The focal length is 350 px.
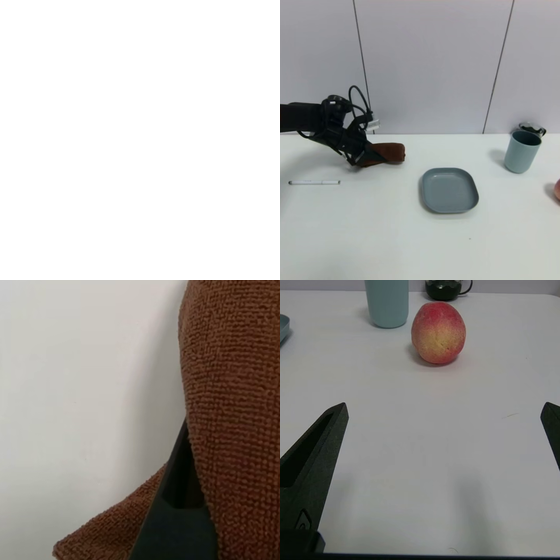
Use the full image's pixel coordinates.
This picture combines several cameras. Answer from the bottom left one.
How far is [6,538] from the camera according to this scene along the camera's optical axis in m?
0.169

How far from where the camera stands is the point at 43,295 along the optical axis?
0.594 ft

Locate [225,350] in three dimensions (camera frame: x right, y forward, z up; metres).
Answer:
(0.019, 0.077, 0.016)

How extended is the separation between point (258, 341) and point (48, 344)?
0.123m

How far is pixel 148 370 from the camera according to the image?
0.160m

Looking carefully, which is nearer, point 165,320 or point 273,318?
point 273,318

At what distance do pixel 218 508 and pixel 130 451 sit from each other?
8.6 cm

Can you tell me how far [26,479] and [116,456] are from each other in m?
0.042

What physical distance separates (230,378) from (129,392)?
0.089m

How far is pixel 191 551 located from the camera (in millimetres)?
69

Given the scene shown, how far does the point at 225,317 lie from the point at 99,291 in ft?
0.353

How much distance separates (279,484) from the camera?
0.229 ft

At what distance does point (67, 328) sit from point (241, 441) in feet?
0.407

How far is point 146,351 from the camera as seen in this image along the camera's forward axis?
0.162 m

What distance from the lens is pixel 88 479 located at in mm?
162

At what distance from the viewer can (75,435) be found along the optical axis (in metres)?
0.166

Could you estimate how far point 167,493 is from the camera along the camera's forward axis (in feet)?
0.280

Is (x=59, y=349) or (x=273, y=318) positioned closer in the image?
(x=273, y=318)

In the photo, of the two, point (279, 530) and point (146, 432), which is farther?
point (146, 432)

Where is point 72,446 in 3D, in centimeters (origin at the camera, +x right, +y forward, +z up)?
(-2.8, 16.6, -1.2)

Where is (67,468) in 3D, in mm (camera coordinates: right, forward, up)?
(-31, 166, -21)
